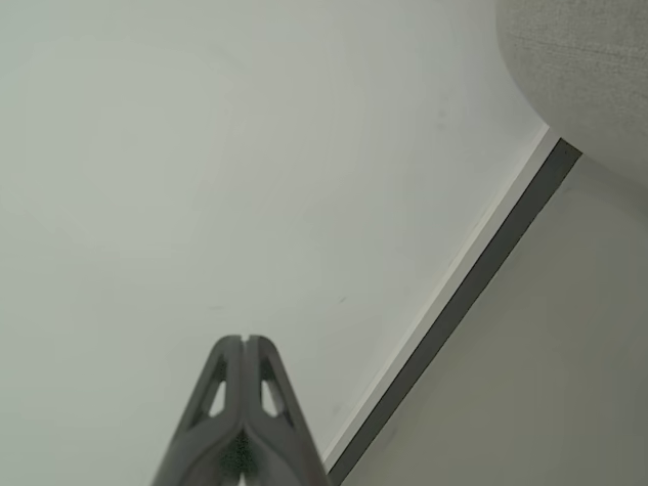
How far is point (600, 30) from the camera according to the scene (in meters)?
0.290

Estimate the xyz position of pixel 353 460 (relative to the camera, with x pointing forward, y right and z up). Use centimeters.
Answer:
(90.4, 5.8, -40.7)

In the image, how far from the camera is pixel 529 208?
0.740 metres

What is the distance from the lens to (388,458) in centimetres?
84.6

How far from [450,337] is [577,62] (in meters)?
0.569

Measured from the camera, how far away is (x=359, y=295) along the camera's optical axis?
75.3 centimetres

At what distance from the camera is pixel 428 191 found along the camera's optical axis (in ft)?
2.310

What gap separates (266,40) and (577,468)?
584 mm

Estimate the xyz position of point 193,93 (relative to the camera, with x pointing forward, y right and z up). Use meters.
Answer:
(0.592, -0.151, 0.172)

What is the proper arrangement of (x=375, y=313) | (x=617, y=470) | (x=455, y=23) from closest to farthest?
(x=617, y=470)
(x=455, y=23)
(x=375, y=313)

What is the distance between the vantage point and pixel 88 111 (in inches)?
22.61

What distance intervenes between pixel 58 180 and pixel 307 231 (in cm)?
32.6

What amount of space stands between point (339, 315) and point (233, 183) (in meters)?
0.260

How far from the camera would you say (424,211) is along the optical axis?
71.5 centimetres

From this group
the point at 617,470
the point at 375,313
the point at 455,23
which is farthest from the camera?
the point at 375,313

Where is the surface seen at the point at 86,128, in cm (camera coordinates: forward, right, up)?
(58.1, -28.0, 13.7)

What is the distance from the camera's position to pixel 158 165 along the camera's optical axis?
616mm

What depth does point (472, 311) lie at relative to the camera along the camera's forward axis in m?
0.803

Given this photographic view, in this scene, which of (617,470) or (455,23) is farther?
(455,23)

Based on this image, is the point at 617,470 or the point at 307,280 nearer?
the point at 617,470

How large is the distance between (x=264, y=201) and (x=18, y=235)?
1.071ft

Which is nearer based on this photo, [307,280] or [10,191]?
[10,191]

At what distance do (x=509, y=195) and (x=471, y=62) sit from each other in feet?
0.595
